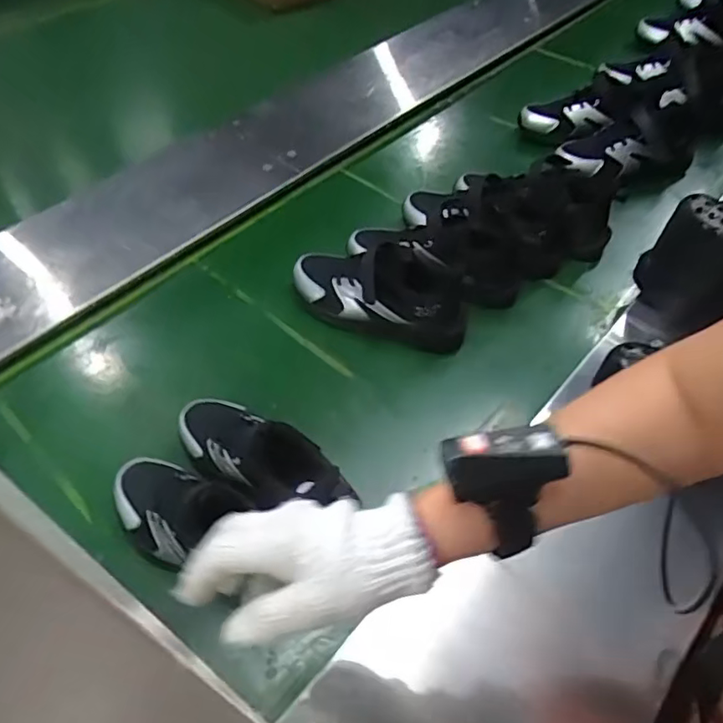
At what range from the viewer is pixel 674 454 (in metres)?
0.342

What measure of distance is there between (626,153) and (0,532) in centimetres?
104.1

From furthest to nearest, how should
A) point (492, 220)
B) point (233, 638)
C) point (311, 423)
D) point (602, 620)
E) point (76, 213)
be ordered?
point (76, 213)
point (492, 220)
point (311, 423)
point (602, 620)
point (233, 638)

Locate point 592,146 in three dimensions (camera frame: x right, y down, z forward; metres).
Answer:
(0.370, -0.344, 0.919)

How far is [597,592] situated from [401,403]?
29.8 centimetres

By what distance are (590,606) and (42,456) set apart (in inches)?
25.28

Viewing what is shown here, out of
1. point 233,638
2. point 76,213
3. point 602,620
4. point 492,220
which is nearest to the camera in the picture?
point 233,638

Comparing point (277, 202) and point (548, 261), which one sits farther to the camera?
point (277, 202)

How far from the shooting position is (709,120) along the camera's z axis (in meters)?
0.997

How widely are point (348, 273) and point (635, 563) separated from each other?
0.472 metres

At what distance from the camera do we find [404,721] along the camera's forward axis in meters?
0.584

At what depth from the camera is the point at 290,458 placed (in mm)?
590

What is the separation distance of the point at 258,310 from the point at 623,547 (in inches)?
21.33

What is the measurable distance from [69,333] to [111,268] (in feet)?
0.629

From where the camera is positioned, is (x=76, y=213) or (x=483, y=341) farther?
(x=76, y=213)

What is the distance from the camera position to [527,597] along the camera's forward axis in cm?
58.4

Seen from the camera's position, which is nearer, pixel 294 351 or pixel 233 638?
pixel 233 638

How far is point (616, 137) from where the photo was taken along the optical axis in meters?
0.926

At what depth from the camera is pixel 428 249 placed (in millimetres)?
784

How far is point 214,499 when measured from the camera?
0.528m

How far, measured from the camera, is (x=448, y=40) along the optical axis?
119.7 centimetres

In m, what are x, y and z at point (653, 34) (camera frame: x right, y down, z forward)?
(0.574, -0.641, 1.124)

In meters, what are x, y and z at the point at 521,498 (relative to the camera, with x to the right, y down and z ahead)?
(0.091, 0.078, 0.327)
